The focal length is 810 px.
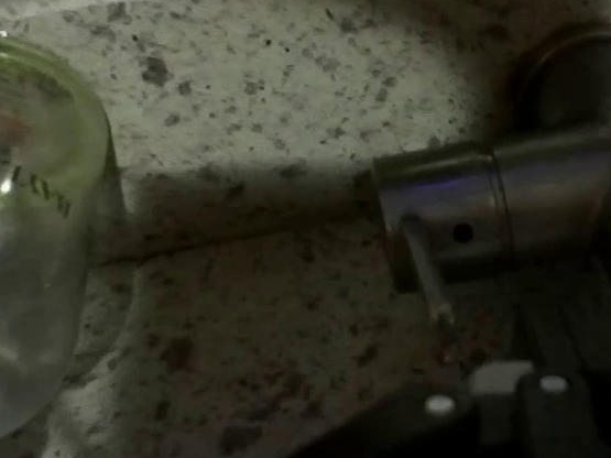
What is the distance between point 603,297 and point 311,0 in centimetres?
15.4

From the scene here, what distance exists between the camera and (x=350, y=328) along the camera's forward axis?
12.22 inches

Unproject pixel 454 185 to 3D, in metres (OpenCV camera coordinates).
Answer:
(0.048, -0.014, 0.260)

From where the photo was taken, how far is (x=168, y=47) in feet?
0.973

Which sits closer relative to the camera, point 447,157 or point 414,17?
point 447,157

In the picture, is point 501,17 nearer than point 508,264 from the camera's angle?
No

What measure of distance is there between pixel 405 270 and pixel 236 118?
96mm

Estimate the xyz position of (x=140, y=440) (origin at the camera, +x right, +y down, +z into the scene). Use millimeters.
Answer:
(-58, 75, 292)

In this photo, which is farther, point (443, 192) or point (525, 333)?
point (443, 192)

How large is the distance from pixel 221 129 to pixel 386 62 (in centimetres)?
6.9

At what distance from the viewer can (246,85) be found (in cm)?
30.9

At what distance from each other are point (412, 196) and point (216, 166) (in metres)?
0.100

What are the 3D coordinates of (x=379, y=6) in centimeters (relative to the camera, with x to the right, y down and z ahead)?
(2.7, -8.0, 29.1)

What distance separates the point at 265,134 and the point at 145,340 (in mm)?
94

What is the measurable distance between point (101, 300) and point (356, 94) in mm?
135

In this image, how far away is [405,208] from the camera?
26.1 cm

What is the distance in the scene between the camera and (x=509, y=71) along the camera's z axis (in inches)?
12.31

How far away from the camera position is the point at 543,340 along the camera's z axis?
0.140 meters

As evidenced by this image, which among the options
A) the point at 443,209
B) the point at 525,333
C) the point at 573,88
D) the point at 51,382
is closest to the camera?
the point at 525,333

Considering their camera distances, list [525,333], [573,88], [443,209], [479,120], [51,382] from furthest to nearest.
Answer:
[479,120], [573,88], [443,209], [51,382], [525,333]

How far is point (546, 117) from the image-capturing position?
0.981ft

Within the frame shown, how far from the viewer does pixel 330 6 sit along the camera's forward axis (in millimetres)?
290

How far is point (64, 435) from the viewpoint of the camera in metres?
0.301
